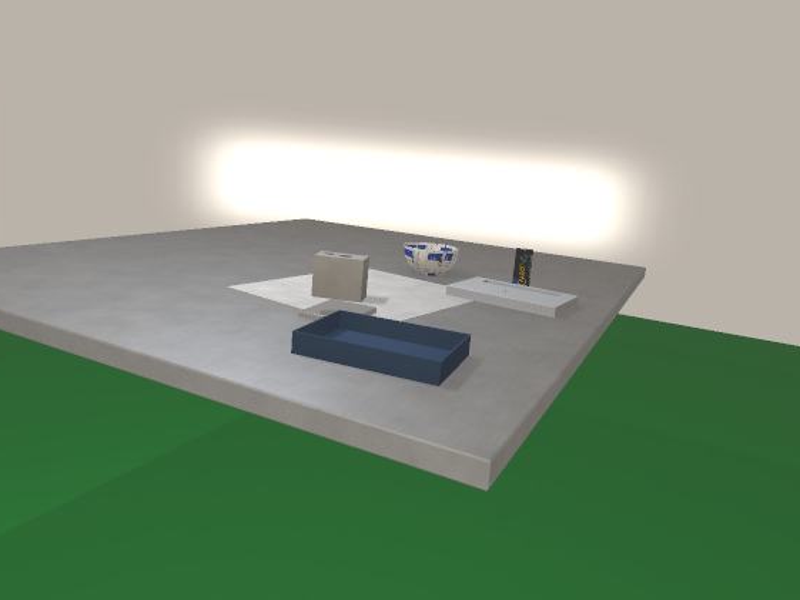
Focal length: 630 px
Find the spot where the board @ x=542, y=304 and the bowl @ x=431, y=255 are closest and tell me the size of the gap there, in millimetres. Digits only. 79
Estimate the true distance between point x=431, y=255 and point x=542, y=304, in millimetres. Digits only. 308
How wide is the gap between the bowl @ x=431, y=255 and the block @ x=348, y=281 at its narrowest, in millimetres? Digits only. 253
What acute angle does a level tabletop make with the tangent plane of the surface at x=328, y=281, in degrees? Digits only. 90
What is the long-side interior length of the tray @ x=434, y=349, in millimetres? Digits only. 188
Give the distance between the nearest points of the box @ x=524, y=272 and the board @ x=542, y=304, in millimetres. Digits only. 24
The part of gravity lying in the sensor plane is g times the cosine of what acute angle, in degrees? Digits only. 13
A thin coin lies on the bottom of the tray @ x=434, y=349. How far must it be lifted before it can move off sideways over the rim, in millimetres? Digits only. 27
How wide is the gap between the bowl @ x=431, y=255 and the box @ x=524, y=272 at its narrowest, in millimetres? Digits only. 130
